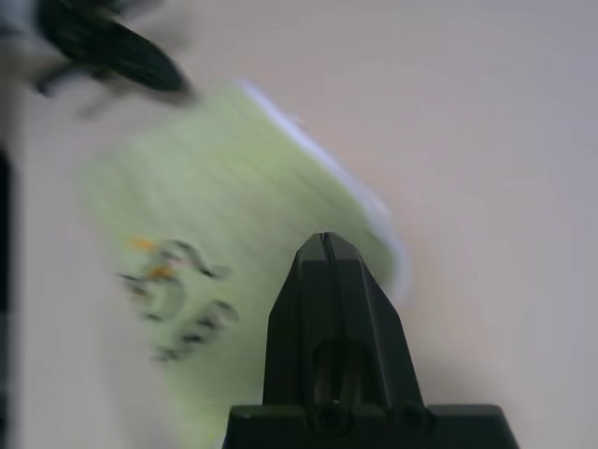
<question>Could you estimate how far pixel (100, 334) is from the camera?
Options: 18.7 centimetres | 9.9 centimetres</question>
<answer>18.7 centimetres</answer>
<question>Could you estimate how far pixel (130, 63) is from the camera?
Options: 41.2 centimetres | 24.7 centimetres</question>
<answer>24.7 centimetres</answer>
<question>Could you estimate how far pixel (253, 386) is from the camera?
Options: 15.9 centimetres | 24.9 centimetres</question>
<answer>15.9 centimetres</answer>
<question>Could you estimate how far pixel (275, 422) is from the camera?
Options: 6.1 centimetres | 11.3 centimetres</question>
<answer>6.1 centimetres</answer>
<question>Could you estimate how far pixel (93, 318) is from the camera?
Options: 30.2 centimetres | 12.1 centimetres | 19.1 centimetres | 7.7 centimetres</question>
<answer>19.1 centimetres</answer>
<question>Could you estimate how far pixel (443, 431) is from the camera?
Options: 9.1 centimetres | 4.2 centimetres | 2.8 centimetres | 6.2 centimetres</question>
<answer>6.2 centimetres</answer>
